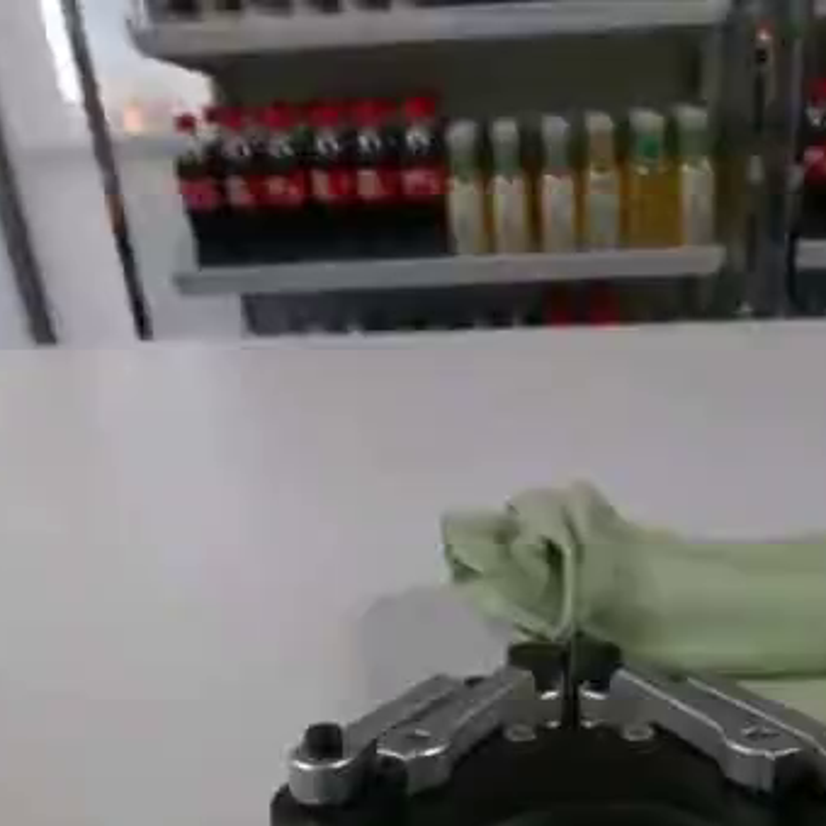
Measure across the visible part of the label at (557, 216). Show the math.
Actual size: about 11.1 cm
Opposite edges: (556, 178), (559, 250)
Size in pixels = sqrt((559 - 556)^2 + (250 - 178)^2) = 72 px
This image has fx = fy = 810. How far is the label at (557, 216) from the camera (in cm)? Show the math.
Distance from the camera = focal length * actual size / size in pixels = 810 * 11.1 / 72 = 124.9 cm
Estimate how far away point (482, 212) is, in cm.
127.3
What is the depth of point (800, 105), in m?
1.121
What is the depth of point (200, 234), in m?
1.308
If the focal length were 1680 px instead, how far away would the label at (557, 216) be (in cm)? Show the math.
Distance from the camera = focal length * actual size / size in pixels = 1680 * 11.1 / 72 = 259.0 cm
